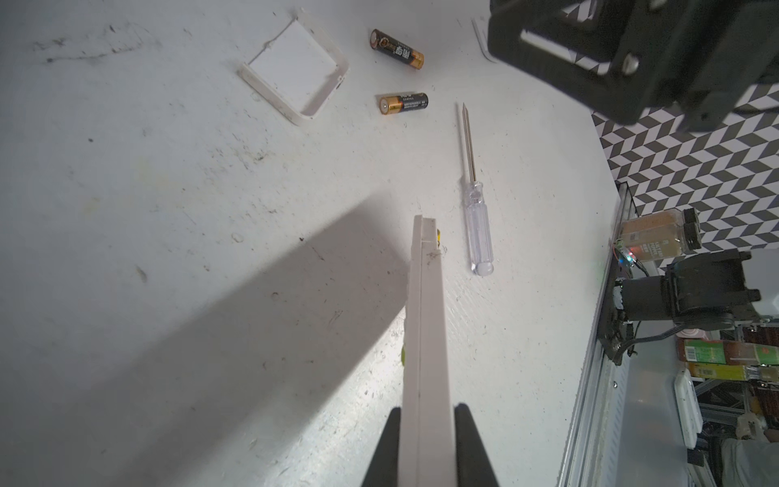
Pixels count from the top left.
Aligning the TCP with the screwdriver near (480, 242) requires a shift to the right.
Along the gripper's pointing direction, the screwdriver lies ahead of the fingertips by 0.152m.
